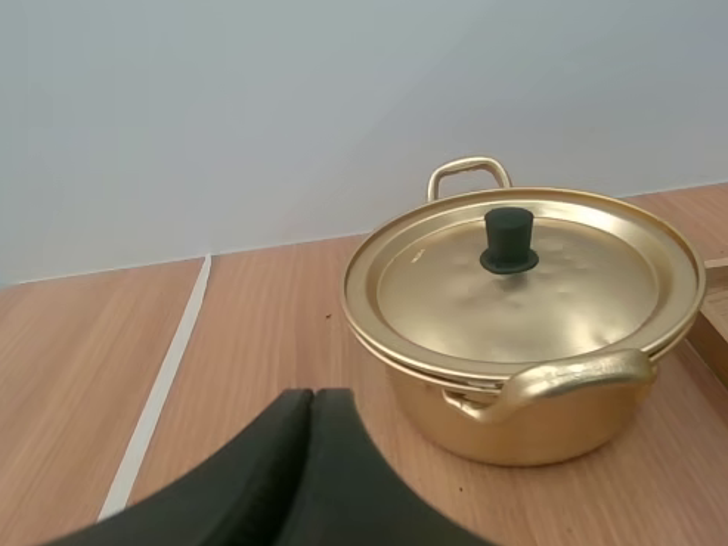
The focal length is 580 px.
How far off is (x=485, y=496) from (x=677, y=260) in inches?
5.57

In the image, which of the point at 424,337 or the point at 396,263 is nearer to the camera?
the point at 424,337

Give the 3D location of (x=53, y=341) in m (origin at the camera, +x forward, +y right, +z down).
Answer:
(0.432, -0.231, 0.052)

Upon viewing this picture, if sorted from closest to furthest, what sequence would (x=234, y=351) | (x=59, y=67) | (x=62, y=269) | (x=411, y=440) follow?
1. (x=411, y=440)
2. (x=234, y=351)
3. (x=59, y=67)
4. (x=62, y=269)

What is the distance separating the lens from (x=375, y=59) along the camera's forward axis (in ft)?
1.40

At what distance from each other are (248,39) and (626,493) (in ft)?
1.22

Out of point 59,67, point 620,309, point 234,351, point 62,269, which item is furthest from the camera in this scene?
point 62,269

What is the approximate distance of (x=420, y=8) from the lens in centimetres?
40.8

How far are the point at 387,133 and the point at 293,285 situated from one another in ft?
0.46

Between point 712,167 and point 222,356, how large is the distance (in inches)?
16.70

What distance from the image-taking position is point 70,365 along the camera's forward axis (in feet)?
1.32

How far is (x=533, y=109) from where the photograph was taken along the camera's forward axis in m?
0.45

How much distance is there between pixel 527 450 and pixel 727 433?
10.1cm

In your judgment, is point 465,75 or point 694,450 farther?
point 465,75

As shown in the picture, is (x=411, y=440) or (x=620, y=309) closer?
(x=620, y=309)

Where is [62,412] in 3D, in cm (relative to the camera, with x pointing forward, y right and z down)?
(35.8, -18.7, 8.7)

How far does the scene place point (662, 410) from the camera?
28.1cm

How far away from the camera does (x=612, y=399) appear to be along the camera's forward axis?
228 mm

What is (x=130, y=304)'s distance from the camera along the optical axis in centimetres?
46.1

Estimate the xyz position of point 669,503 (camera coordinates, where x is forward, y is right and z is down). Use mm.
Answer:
(237, 131, 99)

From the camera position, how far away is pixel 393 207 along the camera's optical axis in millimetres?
490

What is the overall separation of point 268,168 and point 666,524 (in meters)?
0.37

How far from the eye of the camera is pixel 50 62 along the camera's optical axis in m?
0.42
